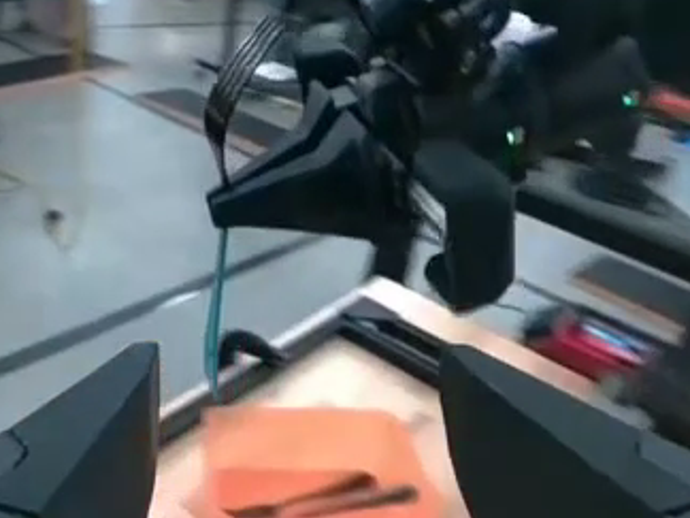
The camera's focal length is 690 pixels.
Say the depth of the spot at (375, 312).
90.5 cm from the camera.

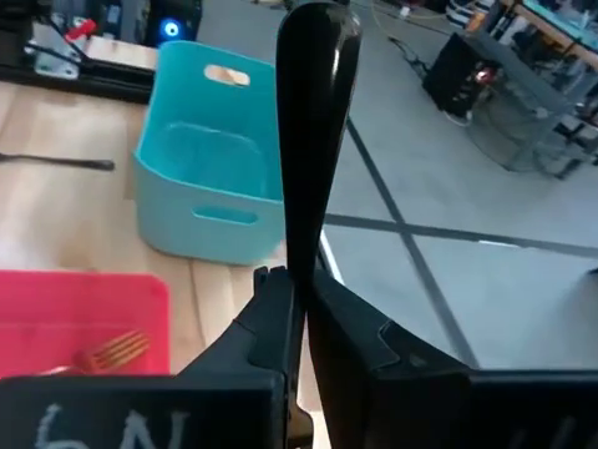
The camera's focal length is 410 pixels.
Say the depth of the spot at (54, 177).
43.6 cm from the camera.

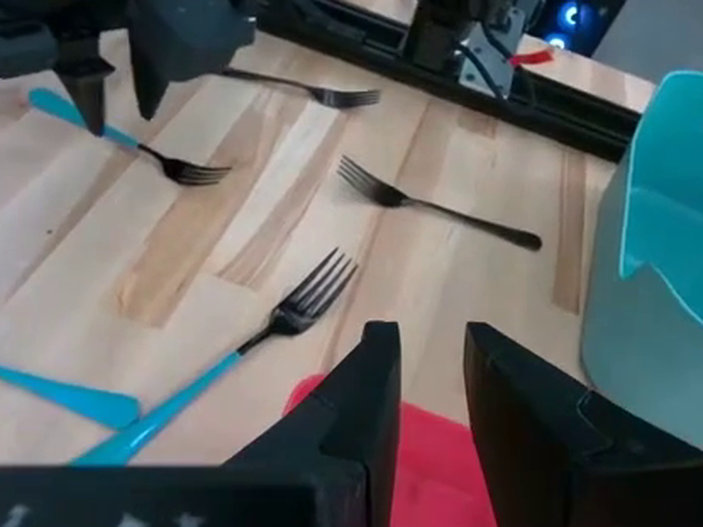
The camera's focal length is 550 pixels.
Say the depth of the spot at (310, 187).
43.6 cm from the camera.

